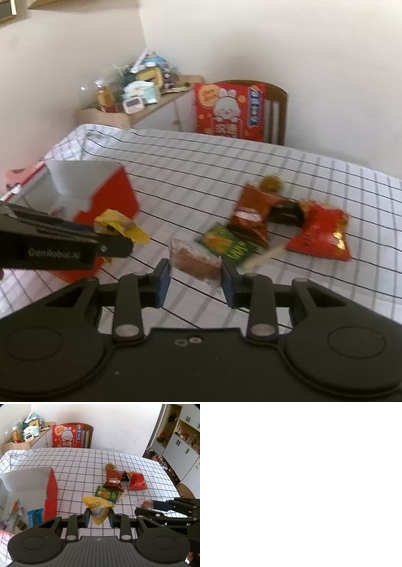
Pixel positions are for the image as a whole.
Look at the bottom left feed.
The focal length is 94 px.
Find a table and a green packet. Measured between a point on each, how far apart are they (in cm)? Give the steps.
Table: at (77, 463), depth ≈ 45.6 cm
Green packet: at (106, 495), depth ≈ 34.6 cm
Gap in the image plane ≈ 20.3 cm
Depth gap = 45.6 − 34.6 = 11.0 cm
Straight-line distance = √(gap in the image plane² + depth gap²) = √(20.3² + 11.0²) = 23.1 cm
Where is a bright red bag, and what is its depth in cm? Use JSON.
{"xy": [137, 482], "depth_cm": 35.8}
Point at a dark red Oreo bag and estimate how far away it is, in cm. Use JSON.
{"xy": [113, 480], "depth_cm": 35.0}
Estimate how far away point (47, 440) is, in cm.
73.6
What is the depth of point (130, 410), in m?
0.756
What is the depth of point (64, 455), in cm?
48.6
